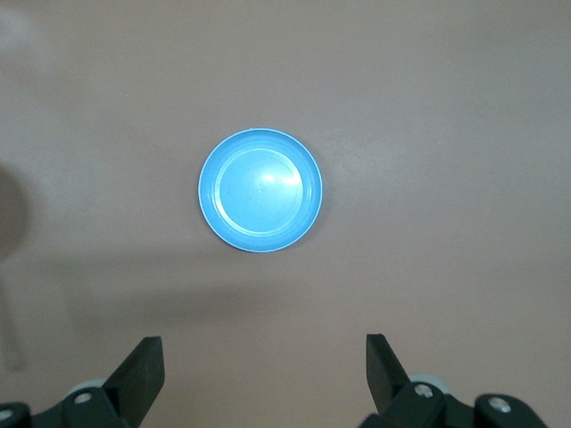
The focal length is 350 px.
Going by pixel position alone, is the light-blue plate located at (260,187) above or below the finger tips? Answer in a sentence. The light-blue plate located at (260,187) appears above the finger tips in the photo.
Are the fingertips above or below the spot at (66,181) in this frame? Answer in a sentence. In the frame, the fingertips are below the spot at (66,181).
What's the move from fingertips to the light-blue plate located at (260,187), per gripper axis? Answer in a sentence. The light-blue plate located at (260,187) is 2.9 cm to the left, 5.8 cm up and 41.3 cm forward.
